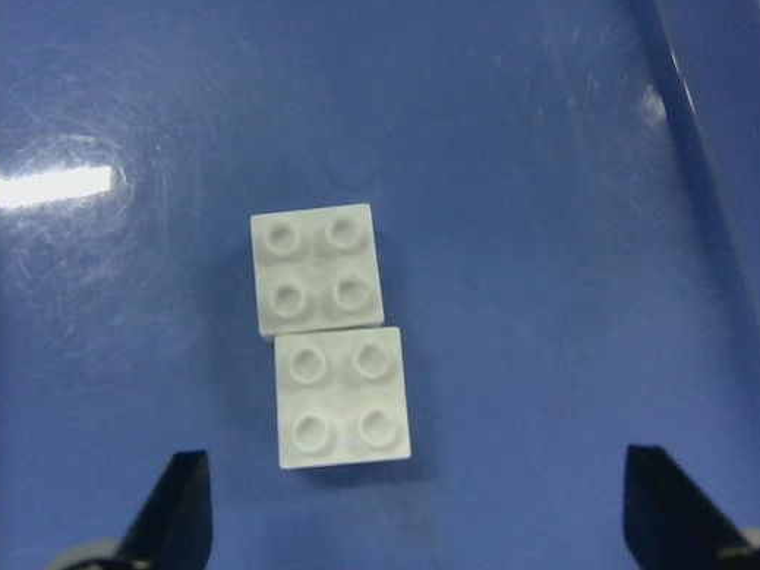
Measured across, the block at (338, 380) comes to 3.2 cm.
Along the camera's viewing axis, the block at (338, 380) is 17.0 cm out.
